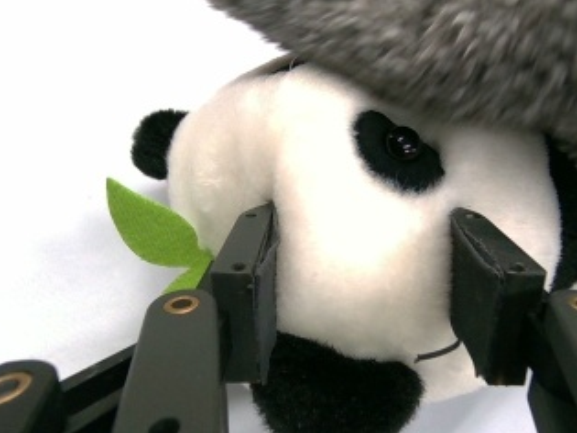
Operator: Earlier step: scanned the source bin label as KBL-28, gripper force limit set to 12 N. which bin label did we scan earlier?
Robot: The source bin label scanned was KBL-28.
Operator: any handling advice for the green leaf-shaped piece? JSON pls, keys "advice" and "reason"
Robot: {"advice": "don't grab or pull by it", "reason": "it's thin and could bend or tear off"}
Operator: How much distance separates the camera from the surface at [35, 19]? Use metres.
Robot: 0.226
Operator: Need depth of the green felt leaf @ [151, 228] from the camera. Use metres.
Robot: 0.125
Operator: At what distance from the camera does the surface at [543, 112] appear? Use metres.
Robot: 0.092
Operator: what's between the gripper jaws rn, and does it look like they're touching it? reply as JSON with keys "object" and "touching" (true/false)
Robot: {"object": "panda plush", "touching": true}
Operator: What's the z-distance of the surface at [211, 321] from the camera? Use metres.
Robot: 0.065
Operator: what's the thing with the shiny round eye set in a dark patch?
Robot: It's a plush toy panda.
